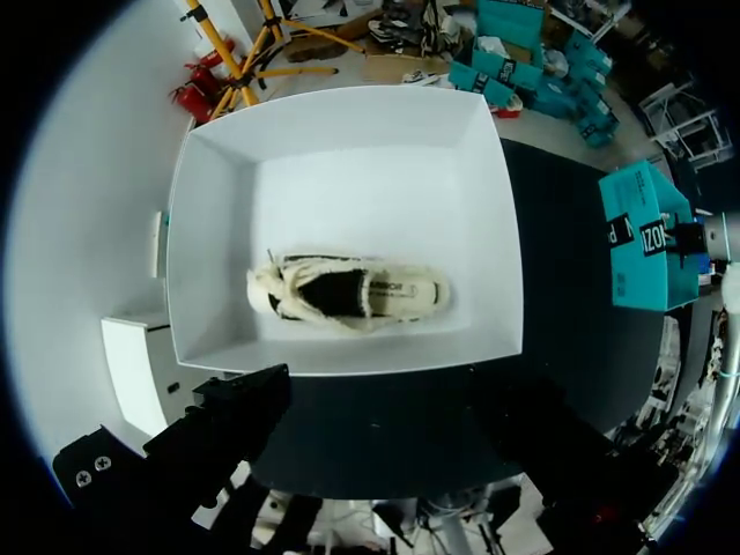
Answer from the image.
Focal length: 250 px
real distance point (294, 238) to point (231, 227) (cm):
11.6
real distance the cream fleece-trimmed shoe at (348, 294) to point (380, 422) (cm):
22.2
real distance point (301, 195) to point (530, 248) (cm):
37.4
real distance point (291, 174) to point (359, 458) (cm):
48.6
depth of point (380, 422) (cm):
34.5
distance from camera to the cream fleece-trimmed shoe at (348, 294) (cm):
27.9
